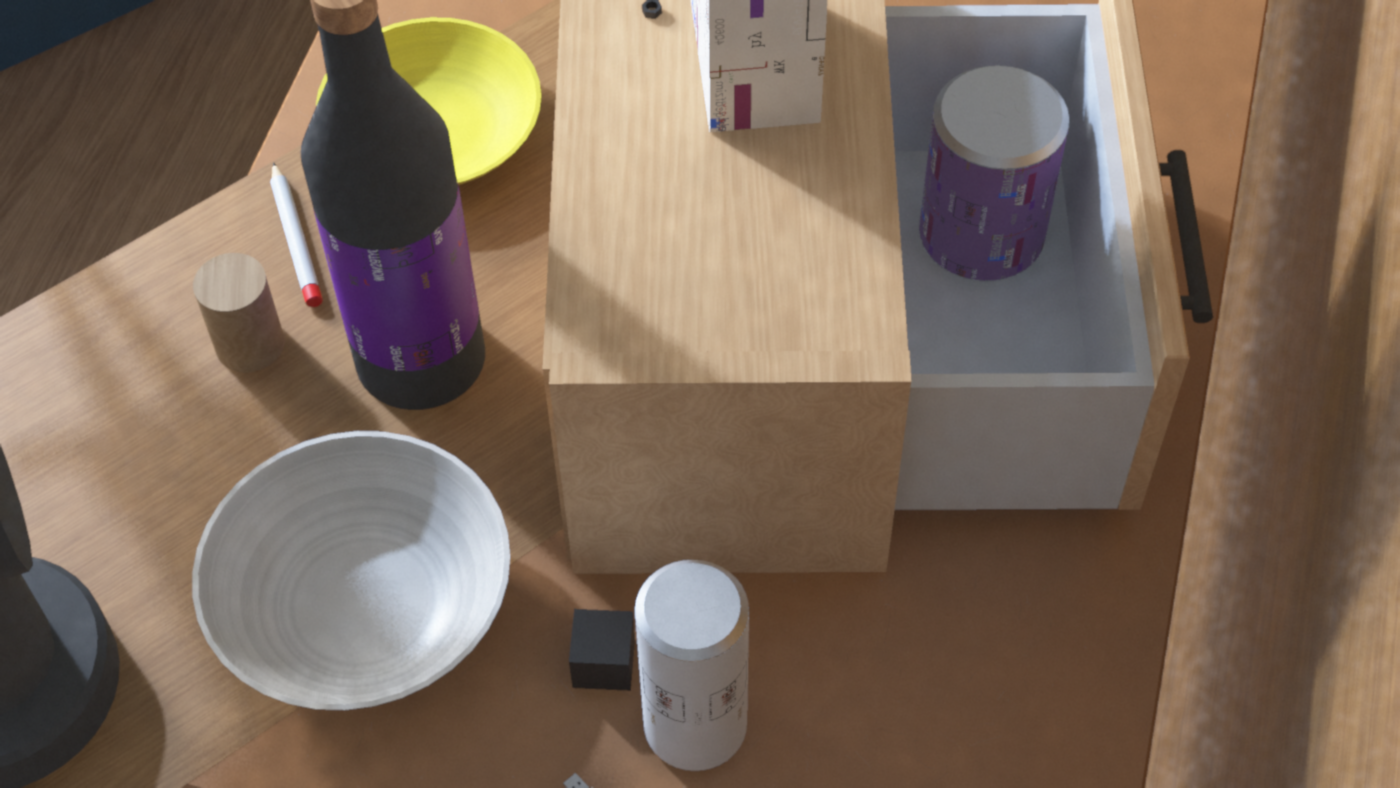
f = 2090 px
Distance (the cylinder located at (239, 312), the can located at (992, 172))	42.2 centimetres
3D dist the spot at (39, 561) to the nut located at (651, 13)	43.3 centimetres
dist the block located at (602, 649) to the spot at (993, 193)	32.7 centimetres
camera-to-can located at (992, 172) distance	113.0 centimetres
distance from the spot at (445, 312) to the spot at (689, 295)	18.1 centimetres
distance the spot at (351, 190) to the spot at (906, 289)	34.4 centimetres
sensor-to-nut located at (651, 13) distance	110.7 centimetres
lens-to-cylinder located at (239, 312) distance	116.4 centimetres
